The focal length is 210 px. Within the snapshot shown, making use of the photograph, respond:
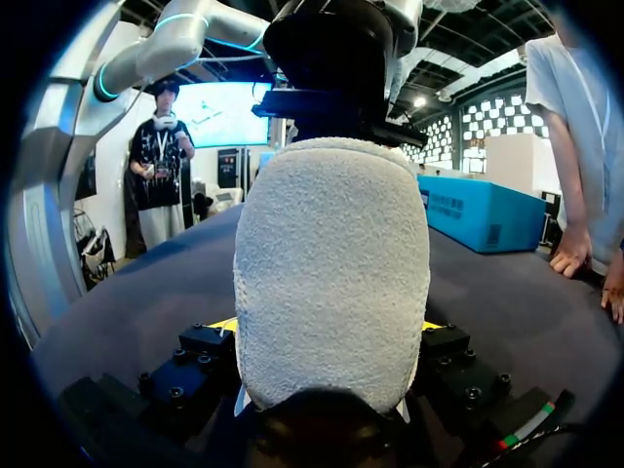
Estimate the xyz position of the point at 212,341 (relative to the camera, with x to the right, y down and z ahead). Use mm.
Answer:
(-47, 42, 67)

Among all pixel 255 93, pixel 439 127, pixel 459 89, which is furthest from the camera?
pixel 439 127

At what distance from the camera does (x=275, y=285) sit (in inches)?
2.31

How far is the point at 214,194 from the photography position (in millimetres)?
3658

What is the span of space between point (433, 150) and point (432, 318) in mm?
7428

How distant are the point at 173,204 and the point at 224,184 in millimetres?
3472

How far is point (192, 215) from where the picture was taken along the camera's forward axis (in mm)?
2597

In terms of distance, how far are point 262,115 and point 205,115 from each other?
6.259 ft

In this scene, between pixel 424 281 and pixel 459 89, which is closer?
pixel 424 281

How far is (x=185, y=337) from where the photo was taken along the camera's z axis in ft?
0.21

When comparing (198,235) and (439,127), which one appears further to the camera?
(439,127)

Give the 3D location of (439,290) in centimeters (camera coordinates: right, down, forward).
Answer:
(13.4, 5.9, 21.1)

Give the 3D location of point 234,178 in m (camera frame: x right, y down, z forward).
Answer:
(-2.039, -1.360, 4.134)

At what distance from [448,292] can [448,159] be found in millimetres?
6936

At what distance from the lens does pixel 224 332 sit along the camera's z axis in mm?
77

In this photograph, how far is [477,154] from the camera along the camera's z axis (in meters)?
4.38

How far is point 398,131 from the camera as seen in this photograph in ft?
0.39

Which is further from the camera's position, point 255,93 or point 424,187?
point 255,93

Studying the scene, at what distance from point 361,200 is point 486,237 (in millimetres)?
395

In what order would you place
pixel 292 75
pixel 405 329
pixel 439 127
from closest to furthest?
pixel 405 329 < pixel 292 75 < pixel 439 127

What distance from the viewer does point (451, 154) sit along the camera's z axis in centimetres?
524.9

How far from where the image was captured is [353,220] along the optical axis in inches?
2.38

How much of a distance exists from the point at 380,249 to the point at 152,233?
137.7 cm
